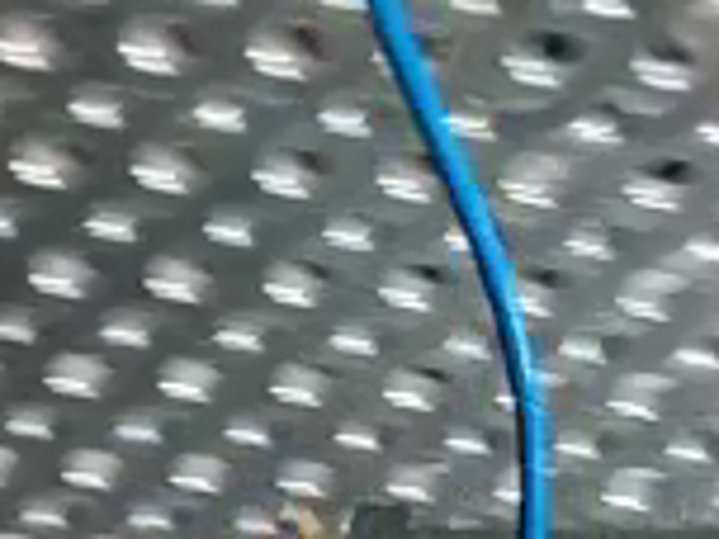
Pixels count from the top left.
Operator: What's the straight distance from the spot at (x=35, y=78) over to the spot at (x=669, y=352) (cm)? Use a full sentence.
Robot: Measured point to point, the spot at (x=35, y=78) and the spot at (x=669, y=352) are 12.0 centimeters apart.
Operator: What's the straight distance from the spot at (x=134, y=347) over to the spot at (x=96, y=120) (cm)? Use a full sentence.
Robot: Measured point to point, the spot at (x=134, y=347) and the spot at (x=96, y=120) are 4.4 centimeters apart.
Operator: What's the straight distance from the spot at (x=35, y=215) over to the spot at (x=522, y=215) (cm)? Use a full sentence.
Robot: Measured point to point, the spot at (x=35, y=215) and the spot at (x=522, y=215) are 8.6 centimeters apart.
Operator: Say the depth of the spot at (x=35, y=215). Report lengths in cm. Use a full sentence.
Robot: The estimated depth of the spot at (x=35, y=215) from the camera is 26.5 centimeters.
Operator: If I'm looking through this camera, how far away is the spot at (x=96, y=120) (cm)? Use a full sentence.
Robot: The spot at (x=96, y=120) lies at roughly 25.5 centimeters from the camera.
Operator: Under 50 centimeters from the camera, the spot at (x=35, y=78)? Return a boolean.
Robot: true
